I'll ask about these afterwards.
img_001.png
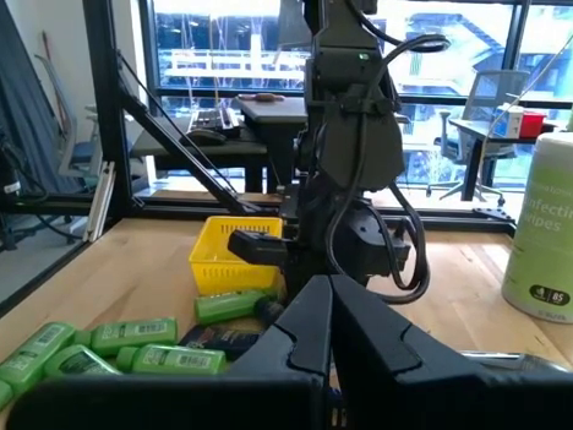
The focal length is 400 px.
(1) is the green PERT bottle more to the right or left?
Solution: left
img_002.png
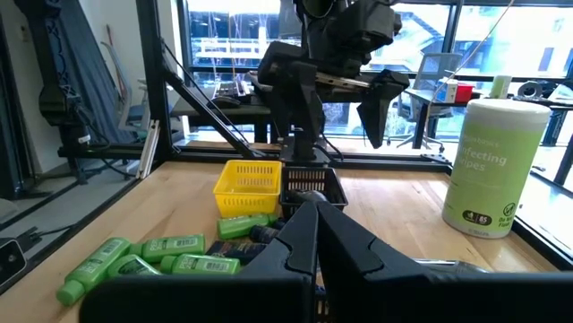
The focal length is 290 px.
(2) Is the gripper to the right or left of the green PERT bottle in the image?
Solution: right
